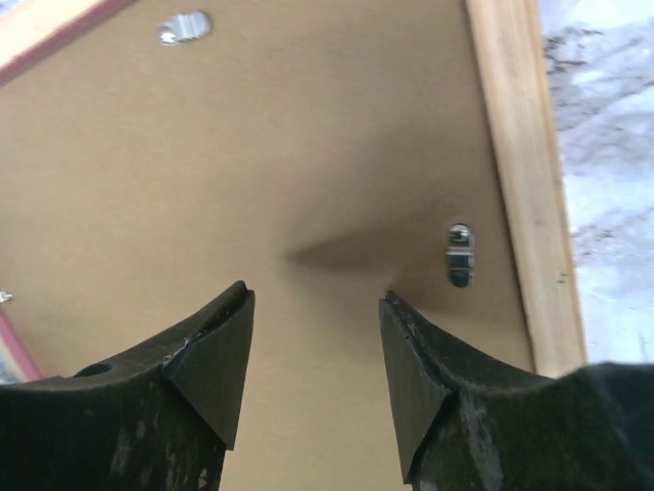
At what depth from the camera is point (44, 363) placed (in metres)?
0.284

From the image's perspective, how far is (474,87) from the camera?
12.7 cm

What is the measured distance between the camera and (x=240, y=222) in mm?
179

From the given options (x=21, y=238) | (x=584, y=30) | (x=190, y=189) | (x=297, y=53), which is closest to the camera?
(x=584, y=30)

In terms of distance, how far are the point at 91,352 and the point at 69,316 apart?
0.027 metres

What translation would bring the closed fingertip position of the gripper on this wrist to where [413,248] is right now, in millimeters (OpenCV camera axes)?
(38, -20, 6)

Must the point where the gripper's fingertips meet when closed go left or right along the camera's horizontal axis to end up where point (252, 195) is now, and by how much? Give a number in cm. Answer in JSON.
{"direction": "left", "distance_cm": 2.7}

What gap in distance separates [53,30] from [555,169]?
0.192 meters

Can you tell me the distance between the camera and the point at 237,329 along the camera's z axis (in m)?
0.124

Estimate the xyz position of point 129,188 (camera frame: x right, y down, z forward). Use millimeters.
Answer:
(-98, -29, 194)

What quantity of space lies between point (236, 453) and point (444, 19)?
25.0cm

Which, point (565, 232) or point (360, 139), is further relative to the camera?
point (360, 139)

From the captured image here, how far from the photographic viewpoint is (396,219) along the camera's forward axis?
0.153 metres

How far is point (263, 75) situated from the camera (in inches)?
5.90

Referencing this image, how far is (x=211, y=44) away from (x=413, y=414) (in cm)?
14.6

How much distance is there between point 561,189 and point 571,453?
102mm

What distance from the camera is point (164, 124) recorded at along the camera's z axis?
0.173 metres

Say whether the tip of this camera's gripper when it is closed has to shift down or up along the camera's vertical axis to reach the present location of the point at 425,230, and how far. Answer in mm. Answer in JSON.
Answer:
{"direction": "up", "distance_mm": 26}

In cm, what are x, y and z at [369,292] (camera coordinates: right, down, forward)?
(1.6, 1.8, 16.9)

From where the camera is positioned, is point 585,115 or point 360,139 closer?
point 585,115

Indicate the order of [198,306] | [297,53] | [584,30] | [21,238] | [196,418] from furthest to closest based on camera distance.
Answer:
[21,238] > [198,306] > [297,53] > [584,30] > [196,418]

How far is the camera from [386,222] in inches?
6.09

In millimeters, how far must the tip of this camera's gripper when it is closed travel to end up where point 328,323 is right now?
37

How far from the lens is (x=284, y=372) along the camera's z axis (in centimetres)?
20.4

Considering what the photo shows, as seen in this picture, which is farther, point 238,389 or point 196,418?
point 238,389

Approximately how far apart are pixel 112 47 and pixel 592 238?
0.200m

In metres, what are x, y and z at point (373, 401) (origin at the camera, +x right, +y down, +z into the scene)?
(0.021, 0.073, 0.191)
